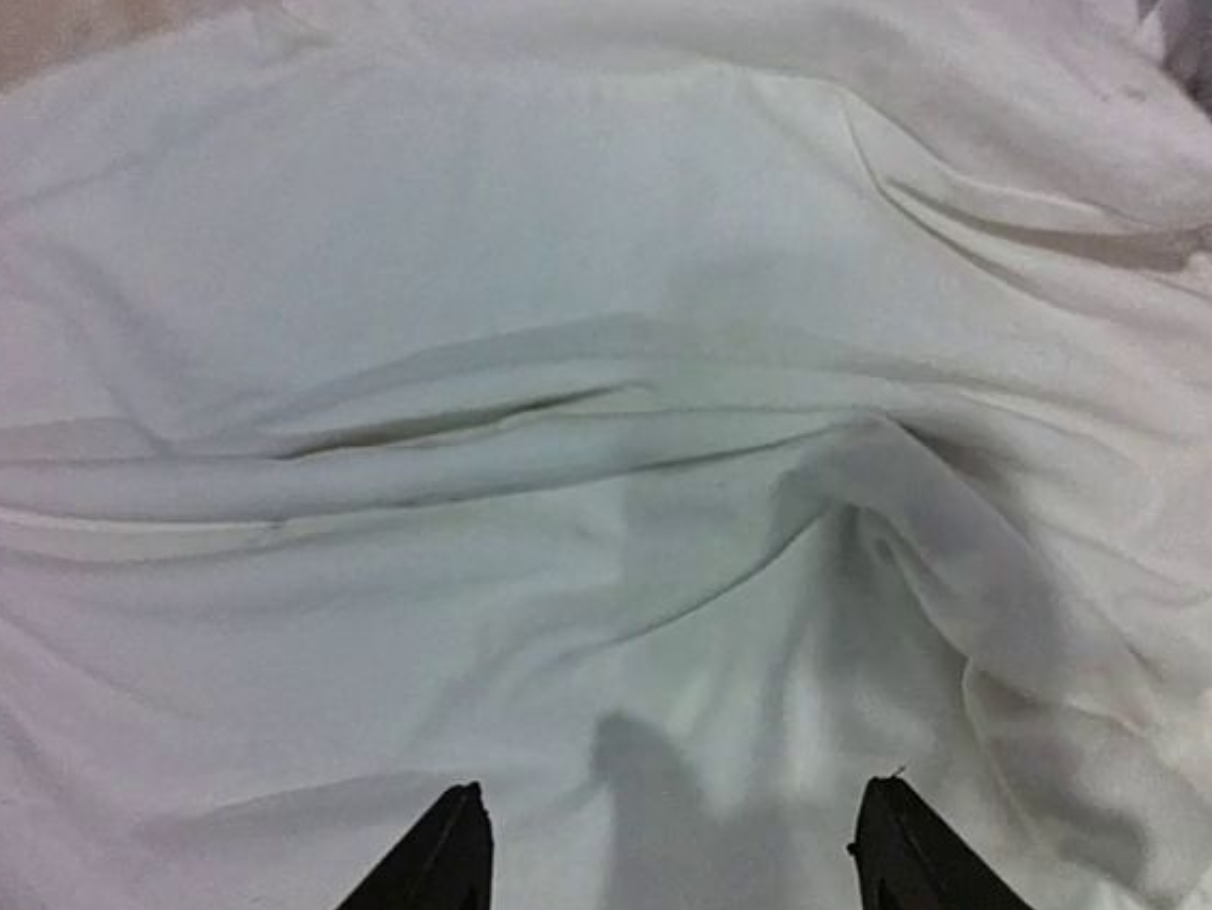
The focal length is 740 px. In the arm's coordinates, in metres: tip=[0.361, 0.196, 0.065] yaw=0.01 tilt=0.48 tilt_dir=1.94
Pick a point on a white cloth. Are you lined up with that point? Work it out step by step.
White cloth: pixel (678, 387)
Going straight down, the gripper lands at: (718, 703)
Error right in the picture ≈ -0.006 m
Error up in the picture ≈ 0.065 m
Picture right, in the arm's axes = (cos(yaw), sin(yaw)) = (cos(0.01), sin(0.01)) = (1.000, 0.010)
Picture up, in the arm's axes = (-sin(yaw), cos(yaw)) = (-0.010, 1.000)
Move = error right × picture right + error up × picture up = -0.006 × (1.000, 0.010) + 0.065 × (-0.010, 1.000) = (-0.007, 0.065) m
Target = tip + move = (0.361, 0.196) + (-0.007, 0.065) = (0.354, 0.261) m
Length of the move = √((-0.007)² + 0.065²) = 0.065 m
Lined up (within 0.02 m)? 0.065 ≥ 0.02, so no
